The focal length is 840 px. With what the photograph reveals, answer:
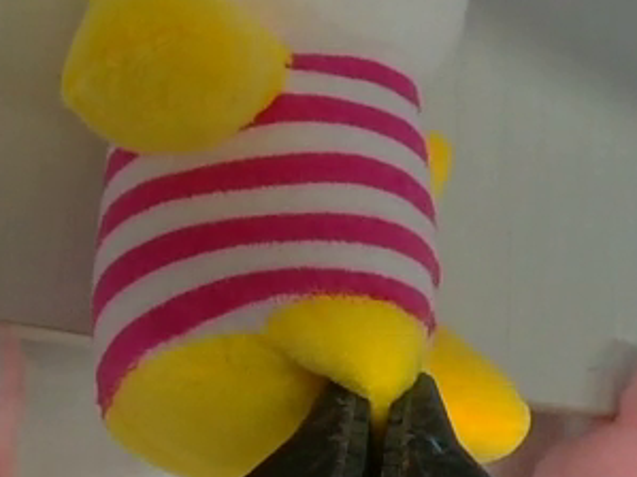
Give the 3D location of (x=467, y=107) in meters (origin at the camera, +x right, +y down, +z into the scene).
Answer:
(0.050, -0.043, 0.277)

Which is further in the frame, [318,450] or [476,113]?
[476,113]

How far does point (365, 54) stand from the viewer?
0.16 meters

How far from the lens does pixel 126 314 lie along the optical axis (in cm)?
13.7

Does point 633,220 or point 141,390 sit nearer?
point 141,390

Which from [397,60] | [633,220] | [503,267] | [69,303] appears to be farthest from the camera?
[633,220]

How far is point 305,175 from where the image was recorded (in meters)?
0.14

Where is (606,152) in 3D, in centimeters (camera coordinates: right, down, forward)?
(11.1, -3.4, 31.4)

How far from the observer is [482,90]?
0.28 meters

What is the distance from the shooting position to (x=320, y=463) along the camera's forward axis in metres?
0.10

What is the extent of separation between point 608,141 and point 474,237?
0.291ft

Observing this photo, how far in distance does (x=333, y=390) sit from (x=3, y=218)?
9.7cm

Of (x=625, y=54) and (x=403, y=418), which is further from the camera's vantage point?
(x=625, y=54)

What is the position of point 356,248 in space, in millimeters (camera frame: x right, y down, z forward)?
(6, 2, 135)

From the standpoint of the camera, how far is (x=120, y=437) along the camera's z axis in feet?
0.46

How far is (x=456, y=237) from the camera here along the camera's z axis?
262 millimetres

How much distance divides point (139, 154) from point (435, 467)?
79 millimetres

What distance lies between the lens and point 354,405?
0.12 metres

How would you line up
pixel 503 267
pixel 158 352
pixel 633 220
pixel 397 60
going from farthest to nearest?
pixel 633 220 → pixel 503 267 → pixel 397 60 → pixel 158 352

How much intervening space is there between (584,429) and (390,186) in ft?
0.60

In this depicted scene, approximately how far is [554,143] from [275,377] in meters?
0.20

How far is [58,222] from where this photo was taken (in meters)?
0.20
